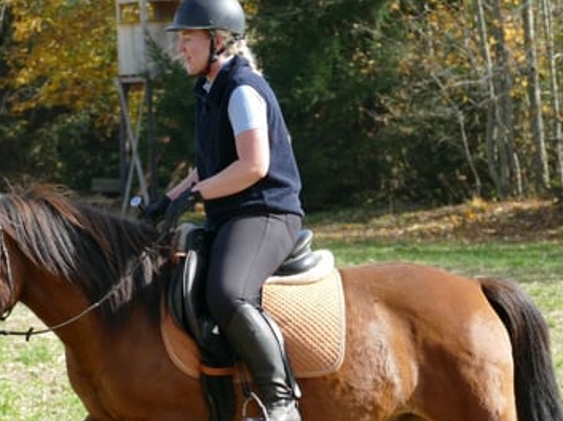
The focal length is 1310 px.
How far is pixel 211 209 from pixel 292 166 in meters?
0.42

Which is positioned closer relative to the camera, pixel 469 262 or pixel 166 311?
pixel 166 311

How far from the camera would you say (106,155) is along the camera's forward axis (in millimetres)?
41620

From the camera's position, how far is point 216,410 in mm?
6011

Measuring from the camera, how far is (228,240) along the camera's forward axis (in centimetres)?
586

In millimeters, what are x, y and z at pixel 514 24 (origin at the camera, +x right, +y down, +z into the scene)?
(6624, -5275, 37977)

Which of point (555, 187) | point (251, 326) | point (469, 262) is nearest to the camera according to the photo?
point (251, 326)

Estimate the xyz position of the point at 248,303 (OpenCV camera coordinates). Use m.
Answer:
(-0.15, 0.41, 5.76)

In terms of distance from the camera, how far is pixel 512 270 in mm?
22145

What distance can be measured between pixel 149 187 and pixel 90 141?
708 cm

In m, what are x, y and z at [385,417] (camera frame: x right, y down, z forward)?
(0.48, 0.96, 6.07)

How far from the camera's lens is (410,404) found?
613 centimetres

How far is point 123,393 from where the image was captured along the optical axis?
5.95 metres

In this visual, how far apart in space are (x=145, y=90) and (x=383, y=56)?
6.28m

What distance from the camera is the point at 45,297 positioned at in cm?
609

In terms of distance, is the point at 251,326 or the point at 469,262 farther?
the point at 469,262

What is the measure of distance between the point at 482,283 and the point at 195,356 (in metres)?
1.54

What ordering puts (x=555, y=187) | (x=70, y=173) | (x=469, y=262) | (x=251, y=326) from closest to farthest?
(x=251, y=326) → (x=469, y=262) → (x=555, y=187) → (x=70, y=173)

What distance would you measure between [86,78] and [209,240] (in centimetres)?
3307

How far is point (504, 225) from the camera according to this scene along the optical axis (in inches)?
1231

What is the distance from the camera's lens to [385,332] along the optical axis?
20.1 feet

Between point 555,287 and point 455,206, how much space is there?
1563 centimetres

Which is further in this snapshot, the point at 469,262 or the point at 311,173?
the point at 311,173
